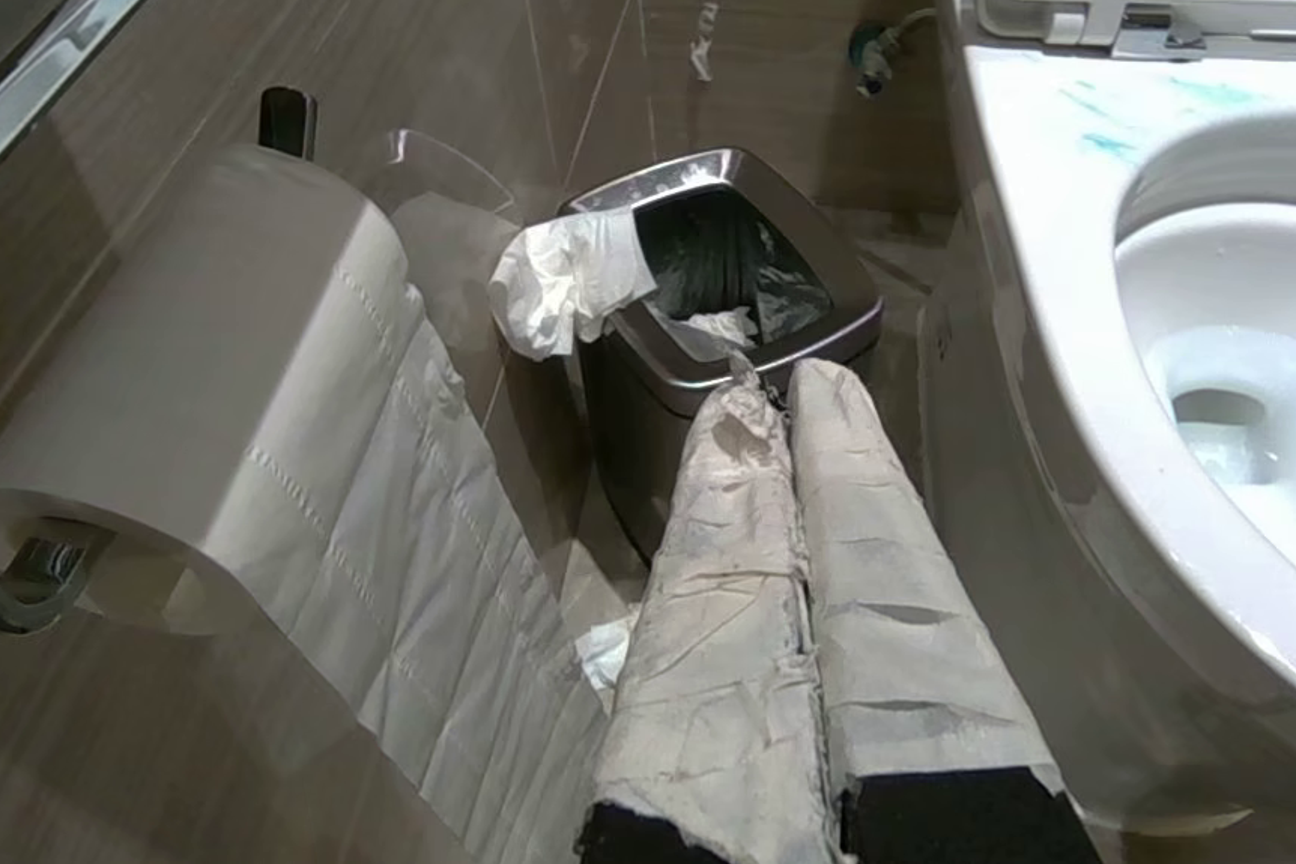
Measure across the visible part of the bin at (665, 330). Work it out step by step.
True span ~ 22.4 cm
Endpoints: (585, 400), (811, 205)
Span in pixels = sqrt((811 - 585)**2 + (400 - 205)**2) = 298 px
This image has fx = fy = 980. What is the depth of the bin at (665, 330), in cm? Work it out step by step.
Distance from the camera = focal length * true span / span in pixels = 980 * 22.4 / 298 = 73.7 cm
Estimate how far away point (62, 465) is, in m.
0.183
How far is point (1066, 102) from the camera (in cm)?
58.5
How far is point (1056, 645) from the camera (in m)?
0.697
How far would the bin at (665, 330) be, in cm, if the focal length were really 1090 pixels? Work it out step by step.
Distance from the camera = focal length * true span / span in pixels = 1090 * 22.4 / 298 = 81.9 cm
